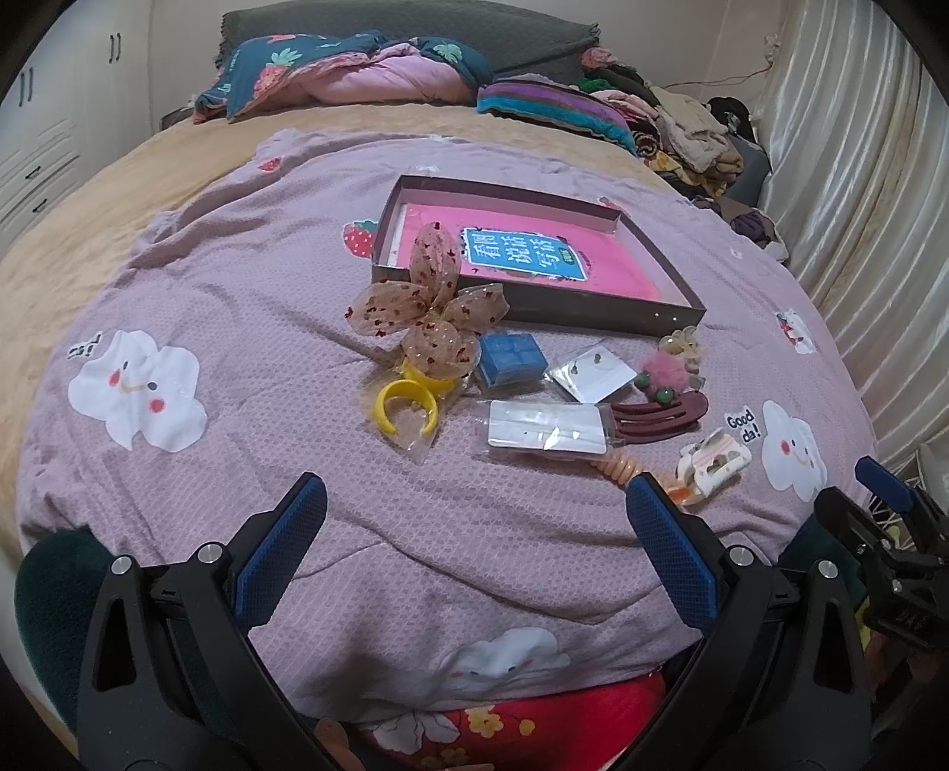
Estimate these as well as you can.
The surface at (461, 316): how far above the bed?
about 0.033 m
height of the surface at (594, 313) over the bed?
about 0.018 m
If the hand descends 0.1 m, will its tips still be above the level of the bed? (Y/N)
N
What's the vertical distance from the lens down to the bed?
about 0.187 m
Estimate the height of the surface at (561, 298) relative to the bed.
about 0.028 m
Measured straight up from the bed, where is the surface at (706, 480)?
about 0.018 m
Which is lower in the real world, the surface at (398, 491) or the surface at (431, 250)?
the surface at (398, 491)
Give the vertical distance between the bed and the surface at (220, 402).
about 0.000 m
